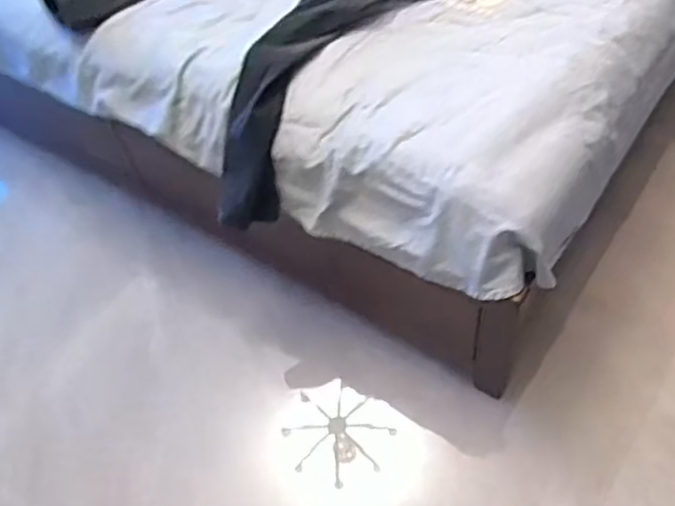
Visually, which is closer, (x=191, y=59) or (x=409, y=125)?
(x=409, y=125)

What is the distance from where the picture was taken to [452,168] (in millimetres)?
1120

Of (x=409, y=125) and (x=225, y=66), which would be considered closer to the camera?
(x=409, y=125)

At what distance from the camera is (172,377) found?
156.7 centimetres

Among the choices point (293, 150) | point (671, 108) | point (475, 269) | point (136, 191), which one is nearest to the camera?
point (475, 269)

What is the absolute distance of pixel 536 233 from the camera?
1.10 meters

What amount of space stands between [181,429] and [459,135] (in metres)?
0.88

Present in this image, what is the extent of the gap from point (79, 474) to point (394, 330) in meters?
0.76

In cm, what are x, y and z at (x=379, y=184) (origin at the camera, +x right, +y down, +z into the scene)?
(7.8, -11.7, 119.0)

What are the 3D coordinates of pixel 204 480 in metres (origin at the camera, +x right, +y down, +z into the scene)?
(-0.285, 0.496, 1.438)

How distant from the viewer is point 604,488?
4.122 ft

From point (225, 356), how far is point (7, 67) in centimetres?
84.9

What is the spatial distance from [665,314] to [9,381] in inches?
62.34

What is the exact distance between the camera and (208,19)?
54.51 inches

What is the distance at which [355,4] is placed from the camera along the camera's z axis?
1.31 metres

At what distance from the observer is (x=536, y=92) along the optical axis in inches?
45.35

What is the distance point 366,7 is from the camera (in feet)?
4.34

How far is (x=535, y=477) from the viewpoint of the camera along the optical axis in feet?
4.32

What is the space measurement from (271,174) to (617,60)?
27.40 inches

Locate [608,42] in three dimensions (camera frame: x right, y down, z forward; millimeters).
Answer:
(518, -397, 1269)

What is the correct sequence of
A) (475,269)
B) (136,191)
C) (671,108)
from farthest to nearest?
(671,108), (136,191), (475,269)

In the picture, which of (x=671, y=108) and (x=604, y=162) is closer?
(x=604, y=162)

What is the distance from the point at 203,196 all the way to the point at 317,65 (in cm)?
50.7
